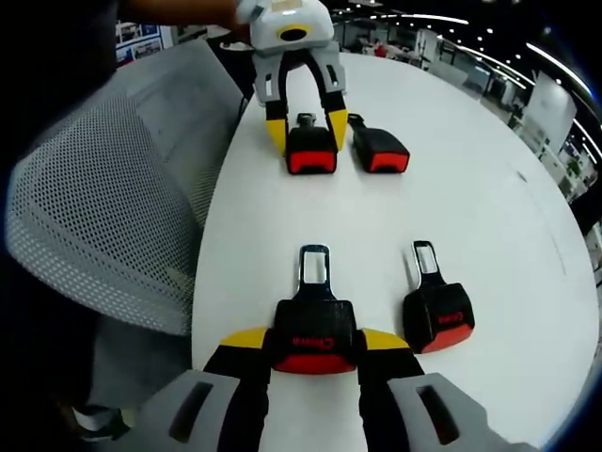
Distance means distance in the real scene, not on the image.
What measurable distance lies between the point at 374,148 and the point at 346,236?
103mm

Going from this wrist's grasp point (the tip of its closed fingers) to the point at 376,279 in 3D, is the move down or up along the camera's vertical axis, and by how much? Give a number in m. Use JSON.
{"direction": "up", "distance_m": 0.026}

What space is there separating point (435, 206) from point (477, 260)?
78mm

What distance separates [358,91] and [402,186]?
0.353 meters

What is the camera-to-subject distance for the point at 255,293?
14.3 centimetres

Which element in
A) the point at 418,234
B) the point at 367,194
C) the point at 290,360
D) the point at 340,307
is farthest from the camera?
the point at 367,194

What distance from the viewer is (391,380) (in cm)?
5.4

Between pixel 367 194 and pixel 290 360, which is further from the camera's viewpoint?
pixel 367 194

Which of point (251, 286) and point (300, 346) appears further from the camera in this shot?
point (251, 286)

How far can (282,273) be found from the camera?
0.152m

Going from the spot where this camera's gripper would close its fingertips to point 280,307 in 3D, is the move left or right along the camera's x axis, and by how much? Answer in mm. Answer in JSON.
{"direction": "left", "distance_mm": 21}

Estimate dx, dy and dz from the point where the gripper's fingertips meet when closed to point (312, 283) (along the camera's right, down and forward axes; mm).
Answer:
(0, -26, 13)

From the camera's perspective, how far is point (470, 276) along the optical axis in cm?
14.4

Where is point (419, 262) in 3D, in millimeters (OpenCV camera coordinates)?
(93, 23, 146)

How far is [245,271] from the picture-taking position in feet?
0.500

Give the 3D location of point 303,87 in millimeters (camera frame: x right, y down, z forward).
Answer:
(-10, -368, 402)

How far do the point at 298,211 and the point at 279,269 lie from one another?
59mm

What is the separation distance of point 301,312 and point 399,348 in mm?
61

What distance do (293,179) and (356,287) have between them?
0.128m

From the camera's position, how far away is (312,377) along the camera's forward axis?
0.363 feet

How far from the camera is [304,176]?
0.210m

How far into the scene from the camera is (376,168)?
0.655 feet

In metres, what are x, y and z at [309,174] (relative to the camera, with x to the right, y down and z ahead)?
(0.003, -0.065, 0.211)

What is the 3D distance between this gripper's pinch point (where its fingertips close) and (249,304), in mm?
50

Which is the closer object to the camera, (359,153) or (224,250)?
(224,250)

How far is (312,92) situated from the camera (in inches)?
14.71

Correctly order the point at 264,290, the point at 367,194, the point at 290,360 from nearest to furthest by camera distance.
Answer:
the point at 290,360, the point at 264,290, the point at 367,194
